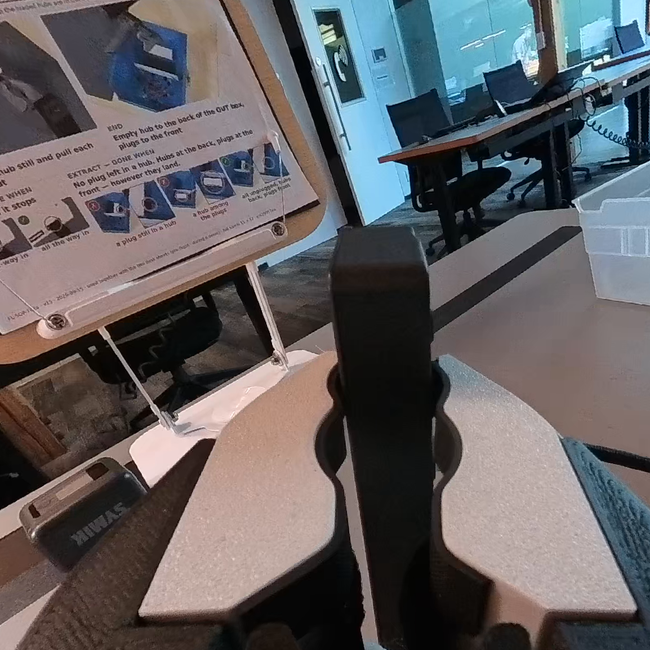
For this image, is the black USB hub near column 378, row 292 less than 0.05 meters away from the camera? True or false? False.
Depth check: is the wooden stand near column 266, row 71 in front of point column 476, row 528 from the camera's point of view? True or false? False.
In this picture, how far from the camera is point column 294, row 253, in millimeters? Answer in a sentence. The z-distance from the camera to point column 294, row 253 is 5229 millimeters.
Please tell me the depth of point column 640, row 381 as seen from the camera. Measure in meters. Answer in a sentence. The distance between the lens and point column 640, row 381 is 0.301 meters.
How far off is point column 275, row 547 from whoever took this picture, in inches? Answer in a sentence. Point column 275, row 547 has a depth from the camera of 2.7 inches.
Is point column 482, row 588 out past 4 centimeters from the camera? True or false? True.
